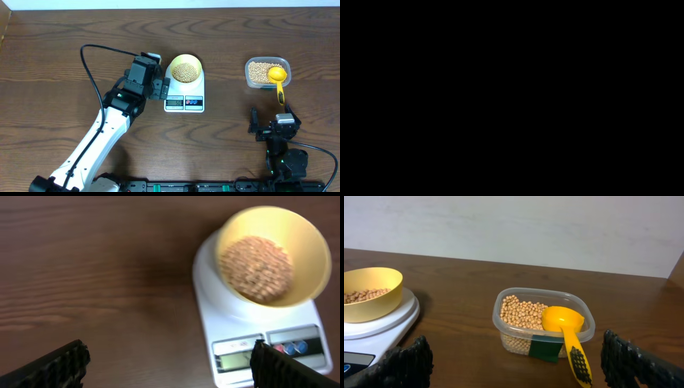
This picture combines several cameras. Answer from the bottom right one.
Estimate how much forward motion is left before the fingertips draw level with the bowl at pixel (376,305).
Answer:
approximately 6.0 inches
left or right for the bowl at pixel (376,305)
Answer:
left
